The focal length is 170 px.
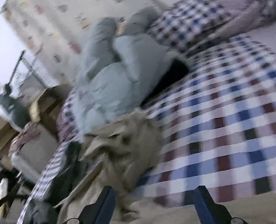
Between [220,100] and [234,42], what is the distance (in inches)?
14.91

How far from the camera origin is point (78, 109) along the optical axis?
84.9 cm

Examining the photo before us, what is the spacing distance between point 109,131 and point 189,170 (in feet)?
0.542

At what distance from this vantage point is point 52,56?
57.29 inches

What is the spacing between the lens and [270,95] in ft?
0.808

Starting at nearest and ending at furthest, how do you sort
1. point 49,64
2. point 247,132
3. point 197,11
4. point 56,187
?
1. point 247,132
2. point 56,187
3. point 197,11
4. point 49,64

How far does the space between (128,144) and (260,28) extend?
2.316 ft

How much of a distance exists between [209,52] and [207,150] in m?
0.481

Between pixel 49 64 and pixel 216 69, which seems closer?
pixel 216 69

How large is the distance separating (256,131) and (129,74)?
0.374 metres

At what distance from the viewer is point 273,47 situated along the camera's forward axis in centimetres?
34.8

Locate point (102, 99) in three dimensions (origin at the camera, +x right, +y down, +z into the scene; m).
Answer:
(-0.114, -0.043, 0.541)

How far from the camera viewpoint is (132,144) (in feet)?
1.030

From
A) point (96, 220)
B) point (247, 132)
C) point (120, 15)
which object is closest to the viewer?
point (96, 220)

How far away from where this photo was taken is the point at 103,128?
0.330m

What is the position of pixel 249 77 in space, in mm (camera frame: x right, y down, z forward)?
(246, -89, 323)

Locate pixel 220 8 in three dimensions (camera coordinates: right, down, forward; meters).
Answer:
(0.307, -0.440, 0.539)

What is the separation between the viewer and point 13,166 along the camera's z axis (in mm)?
1251

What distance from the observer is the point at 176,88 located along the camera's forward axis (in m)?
0.503

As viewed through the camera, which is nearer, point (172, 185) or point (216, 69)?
point (172, 185)

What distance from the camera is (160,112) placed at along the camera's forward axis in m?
0.451

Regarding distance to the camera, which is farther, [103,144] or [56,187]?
[56,187]

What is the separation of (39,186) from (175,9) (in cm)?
112.1
